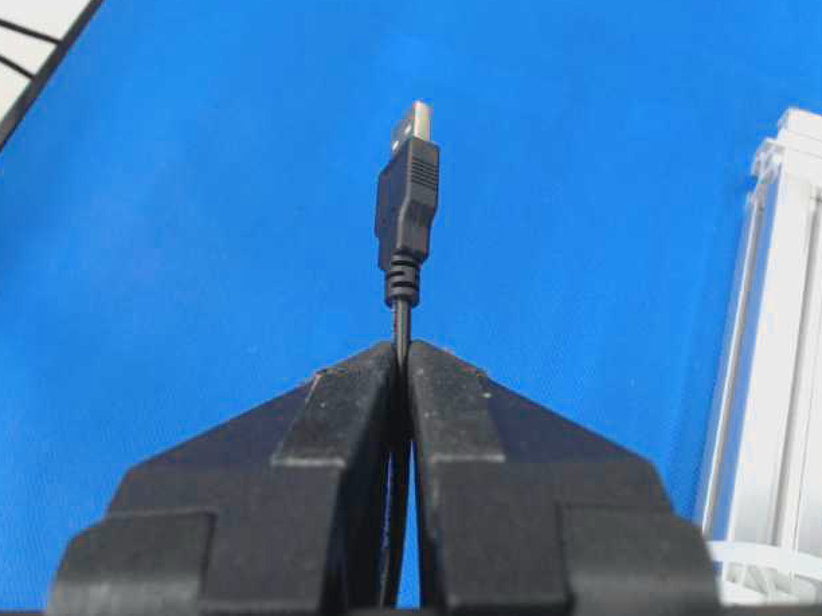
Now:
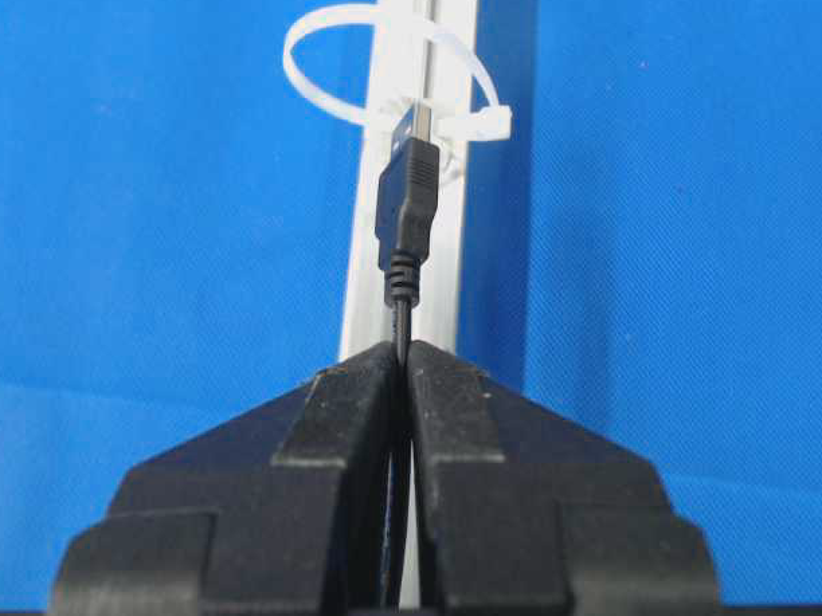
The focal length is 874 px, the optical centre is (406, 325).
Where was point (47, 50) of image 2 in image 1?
hidden
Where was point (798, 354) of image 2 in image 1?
out of view
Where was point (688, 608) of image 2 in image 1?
on the gripper
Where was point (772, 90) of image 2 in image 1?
out of view
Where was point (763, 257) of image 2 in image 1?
out of view
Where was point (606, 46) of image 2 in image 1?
out of view
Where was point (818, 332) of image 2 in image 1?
out of view
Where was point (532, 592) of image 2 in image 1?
on the gripper
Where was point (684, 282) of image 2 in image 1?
out of view
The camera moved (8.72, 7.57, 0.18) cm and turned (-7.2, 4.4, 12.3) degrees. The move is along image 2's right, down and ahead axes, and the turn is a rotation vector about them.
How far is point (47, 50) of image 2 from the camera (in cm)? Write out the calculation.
Same point in image 1: hidden, so can't triangulate
Depth ≈ 27.6 cm
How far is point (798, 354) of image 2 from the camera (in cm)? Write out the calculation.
Same point in image 1: out of view, so can't triangulate
Depth ≈ 25.6 cm
